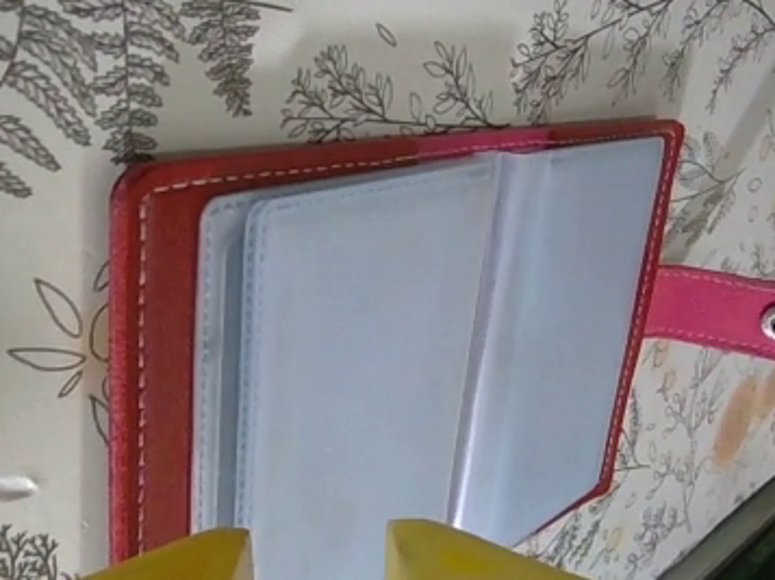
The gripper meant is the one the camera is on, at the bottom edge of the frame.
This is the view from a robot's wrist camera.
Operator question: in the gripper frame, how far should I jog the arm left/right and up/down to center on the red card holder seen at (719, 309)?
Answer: In the gripper's own frame, pointing the fingers straight at the red card holder seen at (719, 309) calls for a shift of 0.110 metres right and 0.041 metres down.
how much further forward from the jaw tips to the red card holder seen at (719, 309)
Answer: About 0.130 metres along the axis.
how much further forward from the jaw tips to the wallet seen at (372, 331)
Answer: About 0.049 metres along the axis.
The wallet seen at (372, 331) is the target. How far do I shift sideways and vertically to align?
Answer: The offset is 0.009 metres right and 0.001 metres up.
